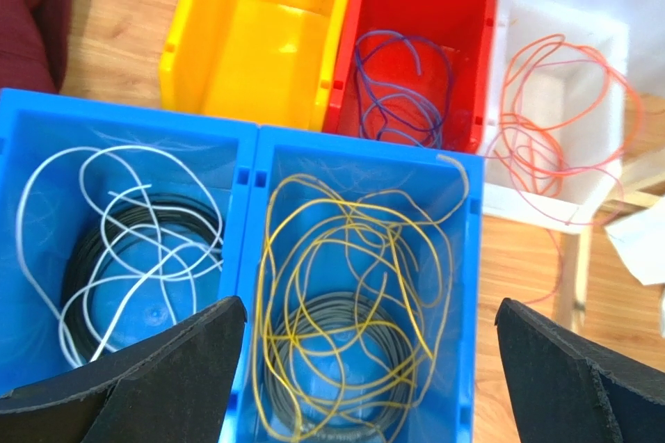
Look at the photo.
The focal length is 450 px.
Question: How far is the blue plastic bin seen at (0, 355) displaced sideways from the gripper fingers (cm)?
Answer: left 22.3

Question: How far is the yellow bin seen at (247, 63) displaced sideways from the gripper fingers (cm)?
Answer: left 11.6

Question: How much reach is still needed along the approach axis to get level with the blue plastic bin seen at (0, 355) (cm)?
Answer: 4.2

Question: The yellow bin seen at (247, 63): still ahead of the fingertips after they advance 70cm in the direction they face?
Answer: No.

